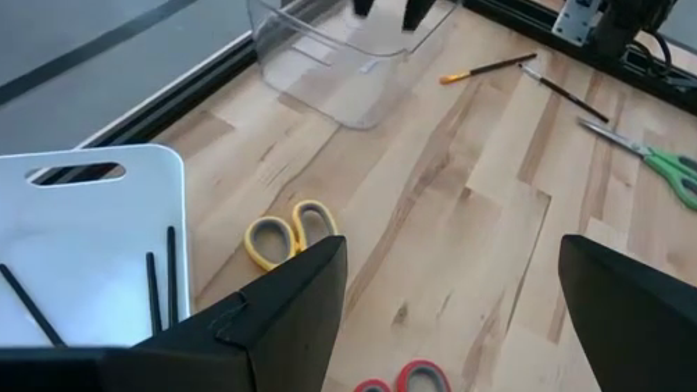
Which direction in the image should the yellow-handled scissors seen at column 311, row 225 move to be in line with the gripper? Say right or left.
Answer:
Right
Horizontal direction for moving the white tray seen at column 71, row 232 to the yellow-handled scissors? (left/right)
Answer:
Right
